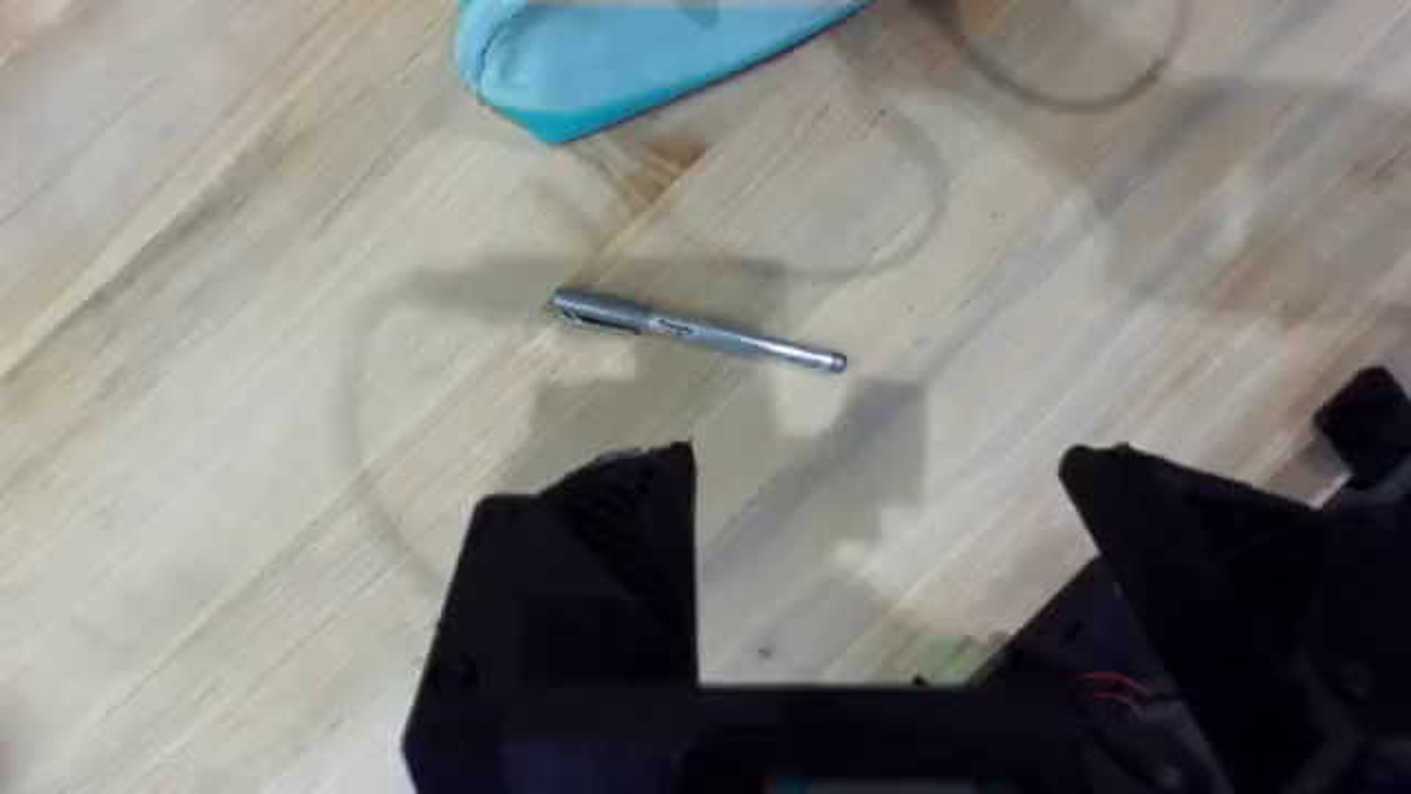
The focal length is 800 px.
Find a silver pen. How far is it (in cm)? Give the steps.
Position in the image: (699, 331)
Edges: (550, 300), (846, 358)
Apparent span = √((846 - 550)² + (358 - 300)²) = 302 px
Physical span ≈ 14.3 cm
Depth = focal length · physical span / apparent span = 800 · 14.3 / 302 = 37.9 cm
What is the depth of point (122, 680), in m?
0.37
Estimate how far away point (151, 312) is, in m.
0.36
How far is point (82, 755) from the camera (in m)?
0.37
